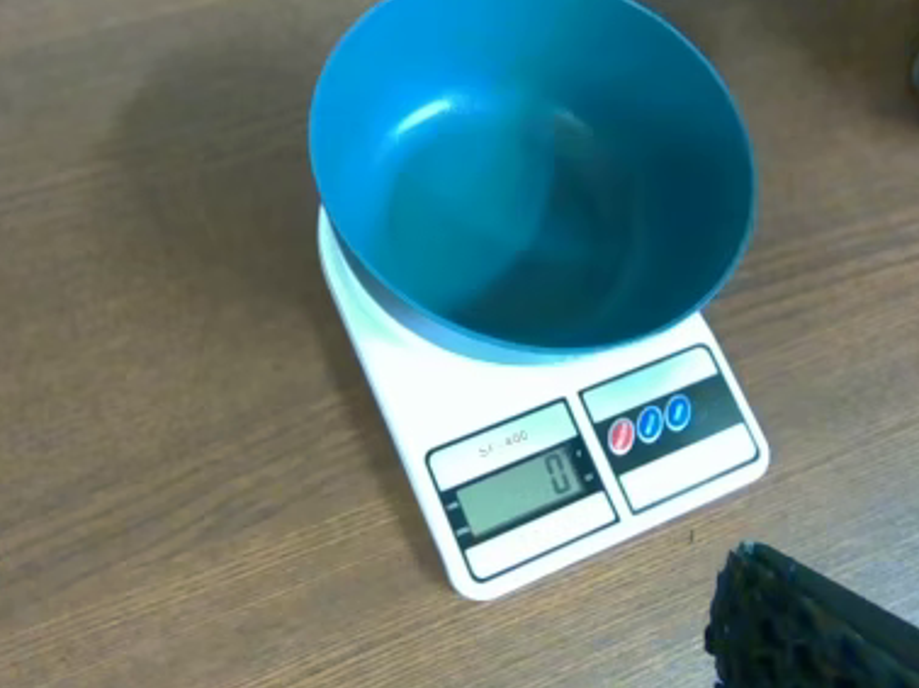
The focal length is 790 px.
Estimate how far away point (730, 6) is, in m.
0.477
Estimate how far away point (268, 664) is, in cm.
30.7
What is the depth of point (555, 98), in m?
0.366
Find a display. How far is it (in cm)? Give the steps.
Position in the image: (536, 485)
Opposite edges: (464, 515), (571, 469)
Span in pixels = sqrt((571 - 464)^2 + (515 - 469)^2) = 116 px
True span ≈ 5.0 cm
Distance from the camera = focal length * true span / span in pixels = 790 * 5.0 / 116 = 34.1 cm
